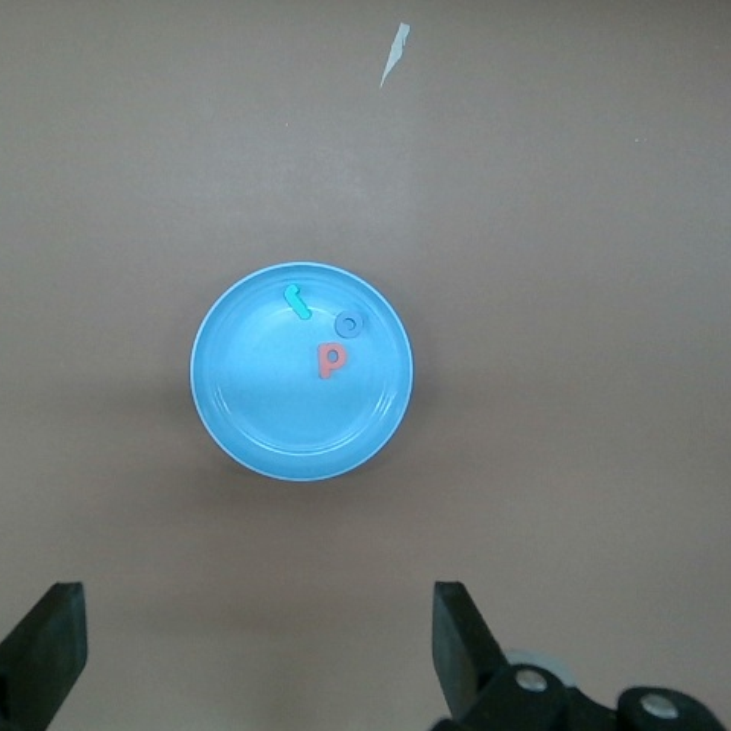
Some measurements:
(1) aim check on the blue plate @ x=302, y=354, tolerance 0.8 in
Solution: no
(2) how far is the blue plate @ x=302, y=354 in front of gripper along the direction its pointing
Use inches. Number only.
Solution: 15
